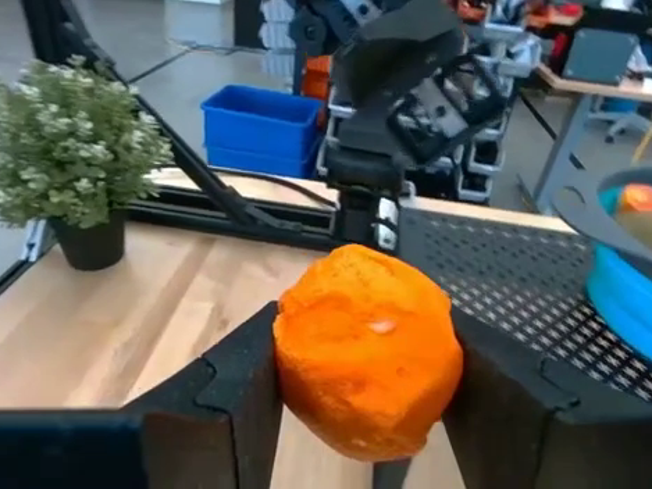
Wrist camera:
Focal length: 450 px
Prompt: At a constant speed, which of the orange toy fruit at pixel <364, 335> or the plant would the camera reach later if heading straight for it?
Response: The plant.

Prompt: With one ping from a sonar on the camera, would it pick up the echo off the orange toy fruit at pixel <364, 335> after the one off the plant?
Response: No.

Prompt: Should the camera swing left or right to bring the plant toward the centre of the view?
Response: Left.

Prompt: When the orange toy fruit at pixel <364, 335> is pulled away from the plant, which side of the orange toy fruit at pixel <364, 335> goes first, right or left?
Response: Right.

